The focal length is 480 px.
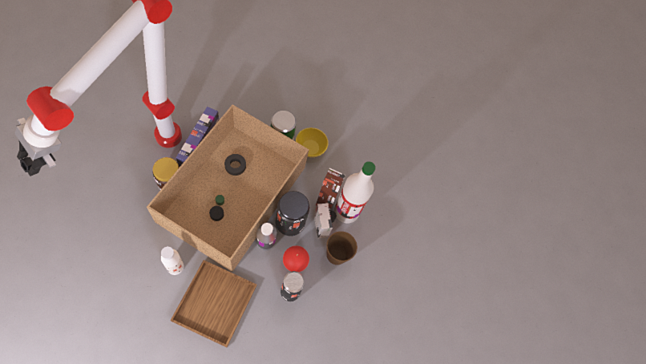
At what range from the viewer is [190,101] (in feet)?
4.917

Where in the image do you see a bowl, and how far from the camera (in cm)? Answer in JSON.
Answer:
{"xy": [312, 141], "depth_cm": 149.5}

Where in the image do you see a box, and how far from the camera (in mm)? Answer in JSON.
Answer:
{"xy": [330, 188], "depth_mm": 1270}

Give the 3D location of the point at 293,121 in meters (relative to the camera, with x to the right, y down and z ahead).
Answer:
(-0.086, -0.176, 1.392)

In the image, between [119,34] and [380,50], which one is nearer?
[119,34]

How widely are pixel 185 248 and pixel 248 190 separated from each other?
9.48 inches

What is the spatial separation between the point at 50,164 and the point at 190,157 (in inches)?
14.11

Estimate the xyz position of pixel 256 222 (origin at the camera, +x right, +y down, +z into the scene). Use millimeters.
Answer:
(-172, 105, 1242)

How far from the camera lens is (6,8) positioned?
1.547 meters

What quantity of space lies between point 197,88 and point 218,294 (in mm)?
661

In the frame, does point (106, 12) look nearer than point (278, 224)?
No

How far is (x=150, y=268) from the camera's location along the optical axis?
4.181 feet

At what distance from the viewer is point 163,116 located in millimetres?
1278

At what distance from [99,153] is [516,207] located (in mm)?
1271

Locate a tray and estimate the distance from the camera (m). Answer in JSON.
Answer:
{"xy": [214, 303], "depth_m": 1.258}

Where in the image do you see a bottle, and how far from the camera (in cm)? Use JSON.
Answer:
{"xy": [266, 236], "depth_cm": 125.3}

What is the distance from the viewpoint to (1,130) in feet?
4.508

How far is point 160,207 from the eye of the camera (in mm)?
1292

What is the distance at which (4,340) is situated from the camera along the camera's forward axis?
1.156 meters

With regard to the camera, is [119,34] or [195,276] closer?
[119,34]

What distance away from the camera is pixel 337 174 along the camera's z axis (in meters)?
1.255
